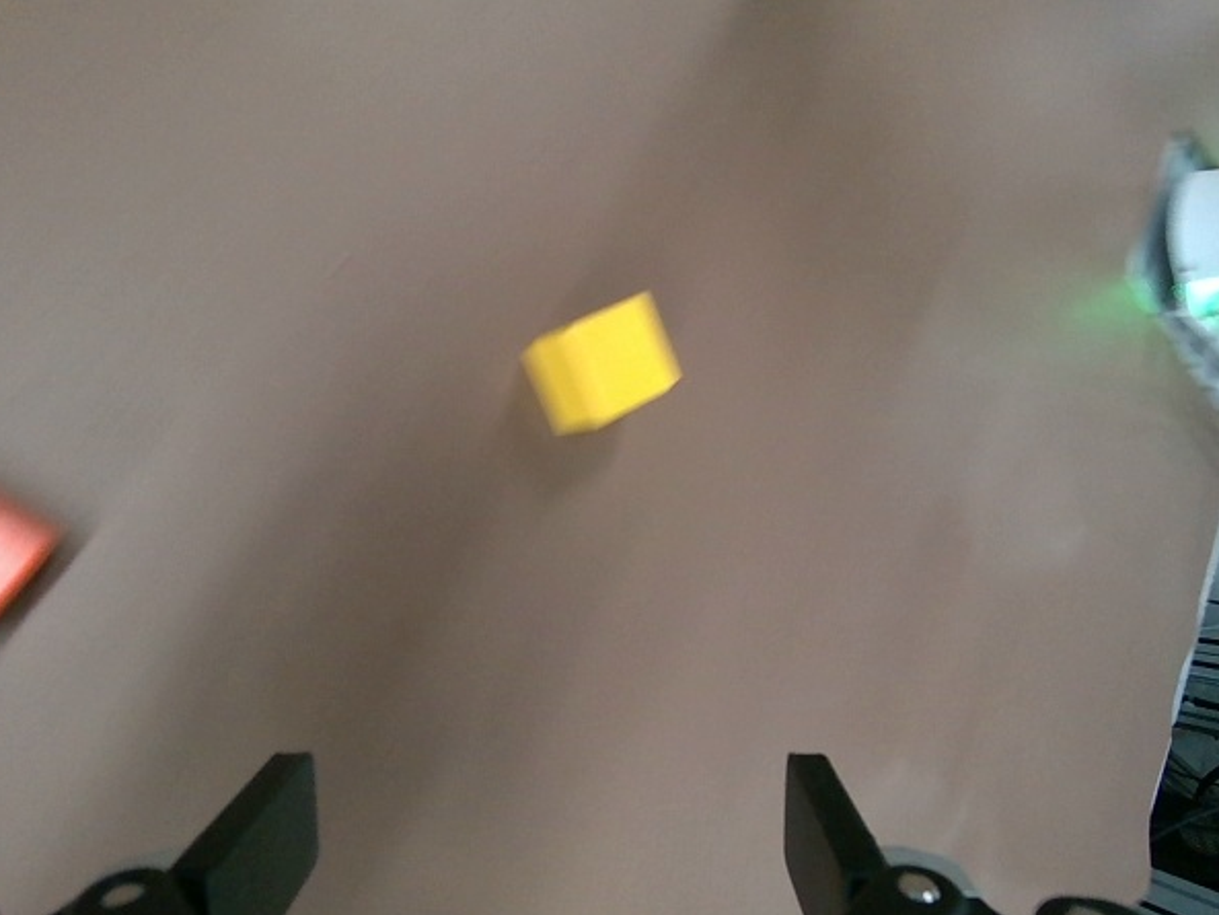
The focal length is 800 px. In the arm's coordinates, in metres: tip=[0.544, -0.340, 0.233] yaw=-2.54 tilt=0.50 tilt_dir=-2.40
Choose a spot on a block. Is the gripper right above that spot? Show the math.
Block: pixel (601, 367)
Spot straight below the gripper: (344, 594)
Gap right in the image: about 0.112 m
Gap up in the image: about 0.104 m
Image right, in the arm's axes = (cos(yaw), sin(yaw)) = (cos(-2.54), sin(-2.54)) = (-0.824, -0.566)
Image up, in the arm's axes = (-sin(yaw), cos(yaw)) = (0.566, -0.824)
Move = gap right * image right + gap up * image up = 0.112 * (-0.824, -0.566) + 0.104 * (0.566, -0.824) = (-0.033, -0.149) m
Target = tip + move = (0.544, -0.340) + (-0.033, -0.149) = (0.511, -0.489) m
Distance to move = sqrt((-0.033)^2 + (-0.149)^2) = 0.153 m
Lined up (within 0.02 m)? 0.153 >= 0.02, so no
